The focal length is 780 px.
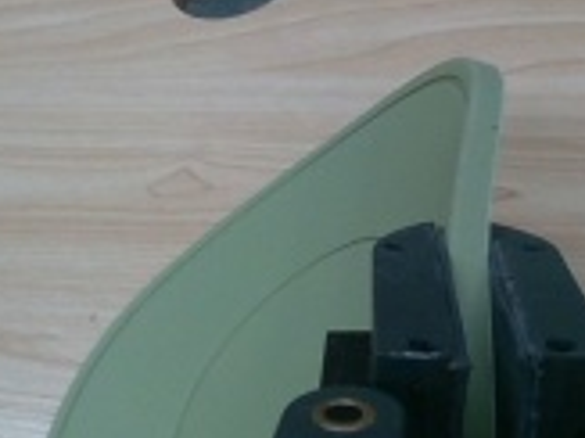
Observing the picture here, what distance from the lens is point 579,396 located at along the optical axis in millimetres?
74

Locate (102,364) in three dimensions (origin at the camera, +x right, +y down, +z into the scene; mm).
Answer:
(-49, 38, 212)

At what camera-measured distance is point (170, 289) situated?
0.22 metres

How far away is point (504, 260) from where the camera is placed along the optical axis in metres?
0.10

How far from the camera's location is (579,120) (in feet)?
0.72

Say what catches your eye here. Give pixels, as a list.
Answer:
- green plate [299, 350]

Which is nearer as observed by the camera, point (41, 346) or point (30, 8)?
point (41, 346)

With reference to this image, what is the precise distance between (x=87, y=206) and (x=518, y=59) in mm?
142

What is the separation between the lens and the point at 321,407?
73 millimetres

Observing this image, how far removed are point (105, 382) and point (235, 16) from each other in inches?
5.65

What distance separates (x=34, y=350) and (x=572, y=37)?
0.19m

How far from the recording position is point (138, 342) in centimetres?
21.2

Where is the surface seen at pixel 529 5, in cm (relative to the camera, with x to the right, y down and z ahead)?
(7.9, -7.1, 25.2)

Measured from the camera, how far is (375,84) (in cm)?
25.0

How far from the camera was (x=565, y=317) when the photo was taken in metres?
0.08

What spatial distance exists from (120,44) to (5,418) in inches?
5.51

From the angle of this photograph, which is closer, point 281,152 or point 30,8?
point 281,152
